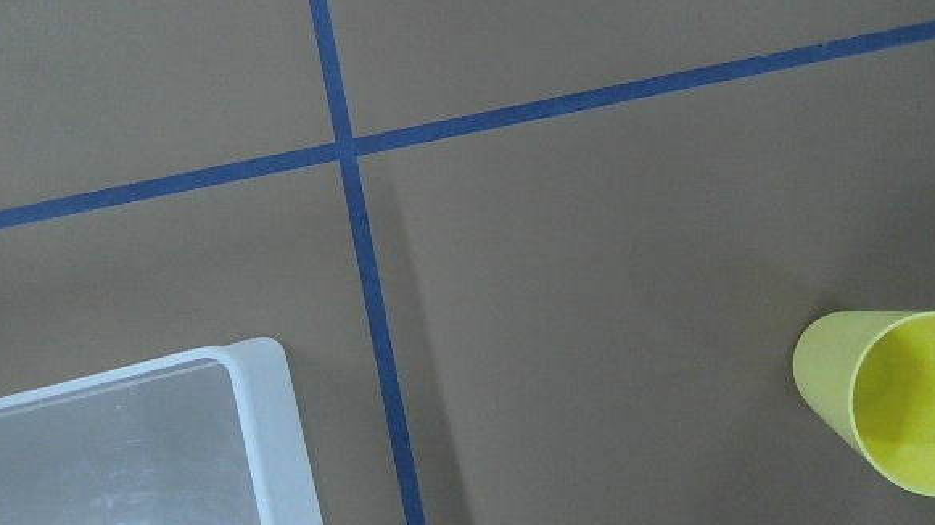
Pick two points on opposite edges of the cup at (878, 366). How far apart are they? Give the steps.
Physical size ≈ 7.2 cm
Edge pixels: (878, 311), (878, 469)
Size in pixels = 469 - 311 = 158 px
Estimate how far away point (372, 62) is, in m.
0.412
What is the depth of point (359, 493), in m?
0.395
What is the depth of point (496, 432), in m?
0.395
